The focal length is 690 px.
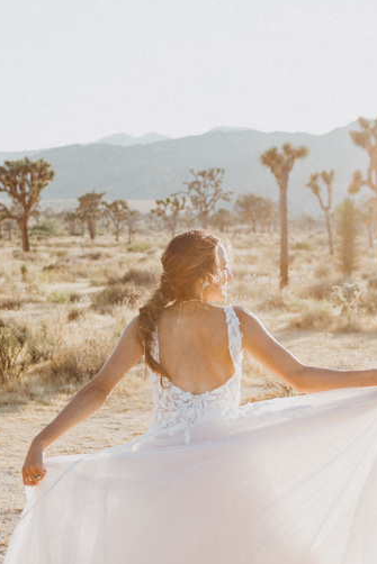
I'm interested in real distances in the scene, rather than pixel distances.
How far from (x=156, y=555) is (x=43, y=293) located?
673 inches

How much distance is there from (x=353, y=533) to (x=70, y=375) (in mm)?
7804

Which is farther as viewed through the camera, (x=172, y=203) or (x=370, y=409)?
(x=172, y=203)

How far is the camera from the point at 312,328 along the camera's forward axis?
1434 cm

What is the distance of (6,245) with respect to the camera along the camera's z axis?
4308cm

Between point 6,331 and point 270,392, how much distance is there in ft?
12.8

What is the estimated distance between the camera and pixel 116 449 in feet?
8.97

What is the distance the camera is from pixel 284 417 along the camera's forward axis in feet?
8.78

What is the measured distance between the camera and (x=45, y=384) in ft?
31.7

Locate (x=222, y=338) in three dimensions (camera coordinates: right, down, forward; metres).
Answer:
(0.14, 0.24, 2.85)

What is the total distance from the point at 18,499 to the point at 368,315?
1114 centimetres

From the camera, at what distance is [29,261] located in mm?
31185

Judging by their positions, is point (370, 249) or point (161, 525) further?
point (370, 249)

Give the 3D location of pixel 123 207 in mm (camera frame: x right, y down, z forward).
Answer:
(-5475, -6245, 58727)

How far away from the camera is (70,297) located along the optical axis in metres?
18.6

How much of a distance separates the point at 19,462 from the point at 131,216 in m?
55.4

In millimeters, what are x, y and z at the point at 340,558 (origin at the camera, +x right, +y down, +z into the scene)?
(547, 999, 2420)

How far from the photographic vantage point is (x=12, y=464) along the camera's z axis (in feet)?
22.2

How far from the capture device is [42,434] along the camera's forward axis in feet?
9.29

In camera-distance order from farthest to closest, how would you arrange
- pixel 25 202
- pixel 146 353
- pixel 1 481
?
pixel 25 202
pixel 1 481
pixel 146 353

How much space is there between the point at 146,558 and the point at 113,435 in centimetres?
533

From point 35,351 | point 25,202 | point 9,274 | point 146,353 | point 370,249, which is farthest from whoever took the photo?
point 370,249

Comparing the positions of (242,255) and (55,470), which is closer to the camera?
(55,470)
